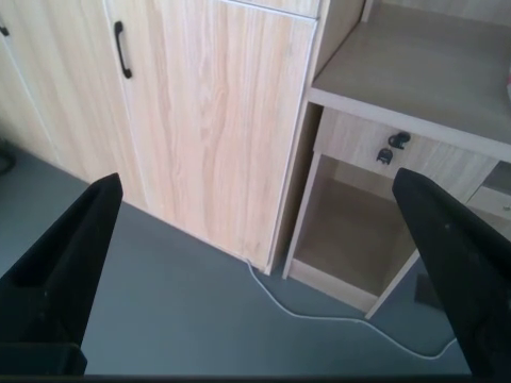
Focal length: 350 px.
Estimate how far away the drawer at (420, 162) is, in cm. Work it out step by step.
True span ≈ 28.3 cm
Opposite edges: (320, 131), (482, 181)
Apparent span = √((482 − 320)² + (181 − 131)²) = 170 px
Depth = focal length × true span ÷ apparent span = 350 × 28.3 ÷ 170 = 58.3 cm
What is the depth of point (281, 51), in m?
0.59
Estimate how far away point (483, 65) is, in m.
0.66
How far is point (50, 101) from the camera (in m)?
1.00
